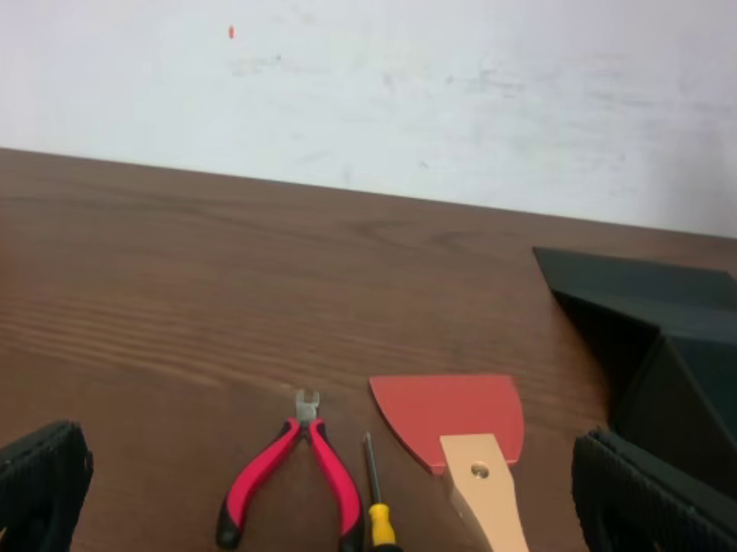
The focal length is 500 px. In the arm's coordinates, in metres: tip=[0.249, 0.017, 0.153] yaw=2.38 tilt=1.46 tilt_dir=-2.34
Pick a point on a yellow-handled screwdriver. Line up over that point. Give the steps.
Yellow-handled screwdriver: pixel (380, 529)
Where the gripper would land: below the picture
Error right in the picture ≈ 0.035 m
Error up in the picture ≈ 0.076 m
Picture right, in the arm's axes = (cos(yaw), sin(yaw)) = (cos(2.38), sin(2.38)) = (-0.724, 0.690)
Picture up, in the arm's axes = (-sin(yaw), cos(yaw)) = (-0.690, -0.724)
Move = error right · picture right + error up · picture up = 0.035 · (-0.724, 0.690) + 0.076 · (-0.690, -0.724) = (-0.078, -0.031) m
Goal = tip + move = (0.249, 0.017) + (-0.078, -0.031) = (0.171, -0.014) m
Distance to move = √((-0.078)² + (-0.031)²) = 0.084 m
Already lined up (within 0.02 m)? 0.084 ≥ 0.02, so no
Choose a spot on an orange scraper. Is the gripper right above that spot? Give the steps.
Orange scraper: pixel (455, 419)
Where the gripper would land: below the picture
Error right in the picture ≈ 0.086 m
Error up in the picture ≈ 0.149 m
Picture right, in the arm's axes = (cos(yaw), sin(yaw)) = (cos(2.38), sin(2.38)) = (-0.724, 0.690)
Picture up, in the arm's axes = (-sin(yaw), cos(yaw)) = (-0.690, -0.724)
Move = error right · picture right + error up · picture up = 0.086 · (-0.724, 0.690) + 0.149 · (-0.690, -0.724) = (-0.165, -0.049) m
Goal = tip + move = (0.249, 0.017) + (-0.165, -0.049) = (0.084, -0.032) m
Distance to move = √((-0.165)² + (-0.049)²) = 0.172 m
Lined up (within 0.02 m)? 0.172 ≥ 0.02, so no
